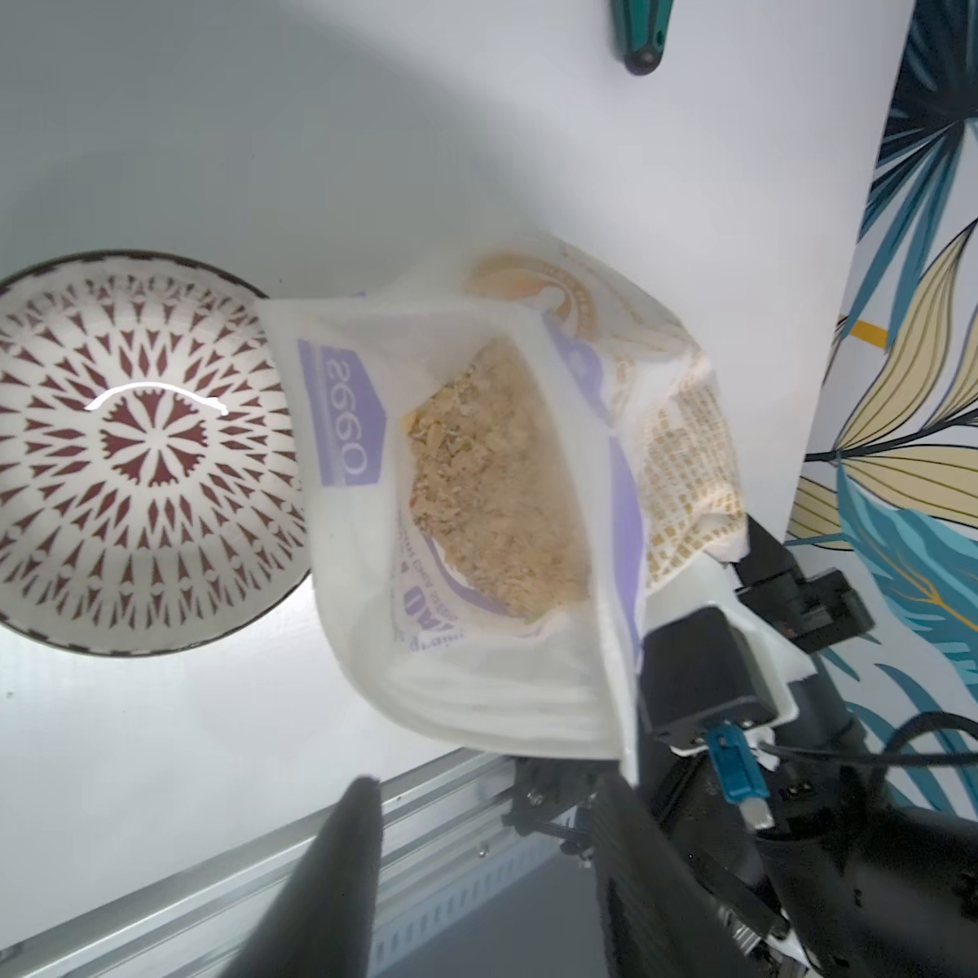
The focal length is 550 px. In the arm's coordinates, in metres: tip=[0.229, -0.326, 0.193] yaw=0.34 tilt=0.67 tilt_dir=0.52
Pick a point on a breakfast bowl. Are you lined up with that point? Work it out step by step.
Breakfast bowl: at (101, 448)
Going straight down, the gripper lands at: (235, 509)
Gap right in the picture ≈ -0.037 m
Gap up in the picture ≈ 0.028 m
Picture right, in the arm's axes = (cos(yaw), sin(yaw)) = (cos(0.34), sin(0.34)) = (0.943, 0.333)
Picture up, in the arm's axes = (-sin(yaw), cos(yaw)) = (-0.333, 0.943)
Move = gap right × picture right + gap up × picture up = -0.037 × (0.943, 0.333) + 0.028 × (-0.333, 0.943) = (-0.044, 0.014) m
Target = tip + move = (0.229, -0.326) + (-0.044, 0.014) = (0.185, -0.312) m
Length of the move = √((-0.044)² + 0.014²) = 0.046 m
Lined up (within 0.02 m)? 0.046 ≥ 0.02, so no
